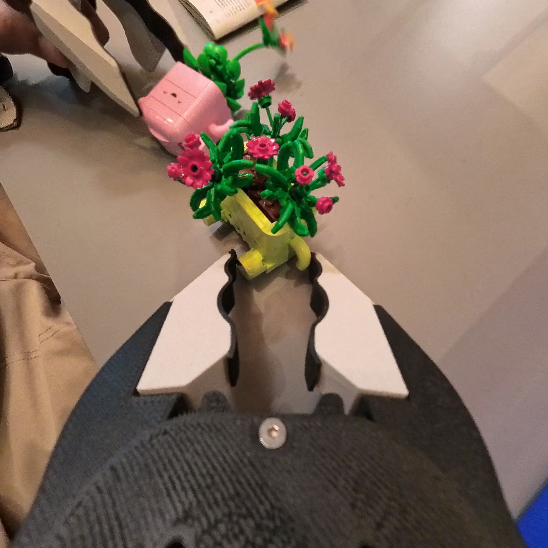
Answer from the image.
true distance the surface at (x=397, y=327) to the surface at (x=285, y=299) (inches): 3.1
the surface at (x=0, y=228) compared to the surface at (x=398, y=262), nearer: surface at (x=398, y=262)
Distance (the surface at (x=398, y=262), the surface at (x=170, y=20)) (inches): 9.3
the surface at (x=470, y=328) to the surface at (x=335, y=53) straight line (inches): 9.8
sensor-to-surface at (x=170, y=20) distance (inches): 6.6
camera-nearest of the surface at (x=335, y=53) and the surface at (x=470, y=328): surface at (x=470, y=328)
distance from camera to the surface at (x=285, y=299) (inches): 5.9
